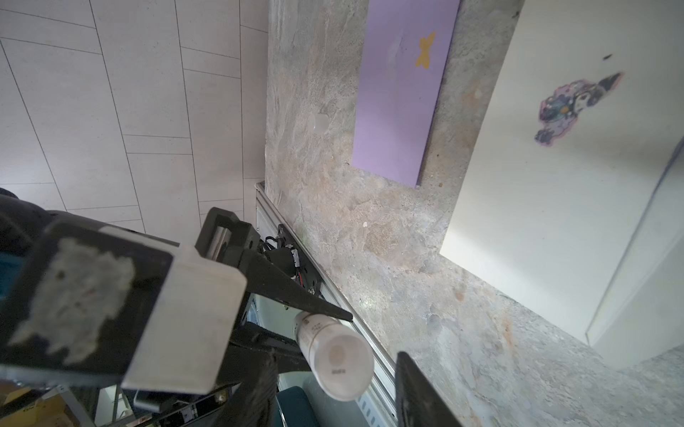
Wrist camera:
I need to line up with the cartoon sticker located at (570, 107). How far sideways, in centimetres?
14.4 cm right, roughly.

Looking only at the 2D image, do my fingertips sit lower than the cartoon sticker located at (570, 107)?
Yes.

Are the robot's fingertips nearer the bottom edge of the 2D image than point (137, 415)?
No.

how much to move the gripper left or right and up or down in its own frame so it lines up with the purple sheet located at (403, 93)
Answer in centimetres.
In the tool frame, pointing the fingers straight at the purple sheet located at (403, 93) calls for a shift of 7.6 cm right and 9.4 cm up.

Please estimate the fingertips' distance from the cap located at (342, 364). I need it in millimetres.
The cap located at (342, 364) is 9 mm away.

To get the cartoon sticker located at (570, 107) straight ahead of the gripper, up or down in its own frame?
For pointing at the cartoon sticker located at (570, 107), the required vertical shift in the gripper's frame is up.

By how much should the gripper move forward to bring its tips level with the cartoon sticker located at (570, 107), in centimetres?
The cartoon sticker located at (570, 107) is 9.4 cm ahead.

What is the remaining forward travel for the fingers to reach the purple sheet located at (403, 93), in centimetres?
Estimated 20.6 cm.

